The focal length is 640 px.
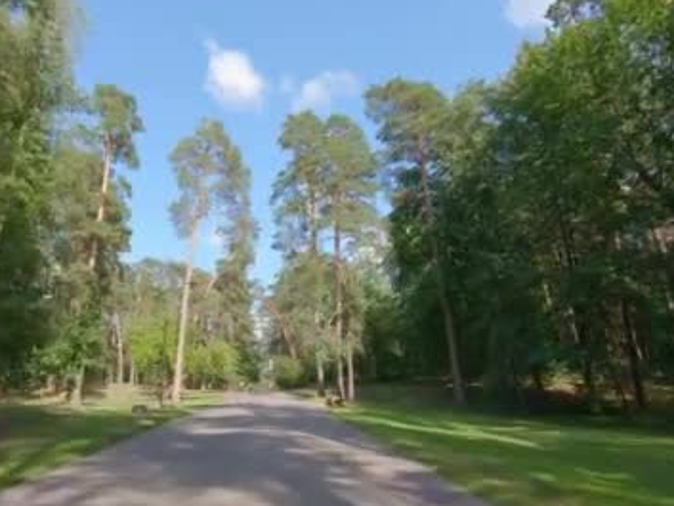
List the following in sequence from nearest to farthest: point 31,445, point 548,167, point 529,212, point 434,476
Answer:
point 434,476
point 31,445
point 548,167
point 529,212

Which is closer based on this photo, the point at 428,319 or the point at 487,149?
the point at 487,149

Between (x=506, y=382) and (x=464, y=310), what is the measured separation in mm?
6549

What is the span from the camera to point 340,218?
3596 cm

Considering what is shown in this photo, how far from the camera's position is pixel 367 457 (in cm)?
1076

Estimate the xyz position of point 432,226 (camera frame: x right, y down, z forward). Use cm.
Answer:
(495, -143, 3493)

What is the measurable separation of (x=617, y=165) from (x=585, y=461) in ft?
49.6

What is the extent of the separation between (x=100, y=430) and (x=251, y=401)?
63.8 ft

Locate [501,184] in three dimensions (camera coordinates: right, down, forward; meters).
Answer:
(7.31, -3.13, 30.19)

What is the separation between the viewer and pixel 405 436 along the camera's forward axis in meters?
14.7

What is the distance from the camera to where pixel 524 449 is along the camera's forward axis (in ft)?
43.6

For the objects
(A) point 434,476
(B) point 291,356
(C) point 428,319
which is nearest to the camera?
(A) point 434,476

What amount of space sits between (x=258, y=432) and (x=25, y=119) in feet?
32.4

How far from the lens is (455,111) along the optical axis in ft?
117

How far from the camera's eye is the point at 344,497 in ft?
24.0

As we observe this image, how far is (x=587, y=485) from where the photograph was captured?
8642 mm

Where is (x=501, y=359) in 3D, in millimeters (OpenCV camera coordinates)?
(7284, 4820, 30236)

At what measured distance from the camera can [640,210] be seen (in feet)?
80.9

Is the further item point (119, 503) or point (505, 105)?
point (505, 105)

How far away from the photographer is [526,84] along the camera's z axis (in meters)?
27.0

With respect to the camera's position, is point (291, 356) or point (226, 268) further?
point (291, 356)

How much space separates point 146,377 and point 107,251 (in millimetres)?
42497

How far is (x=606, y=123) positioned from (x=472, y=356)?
1963 cm
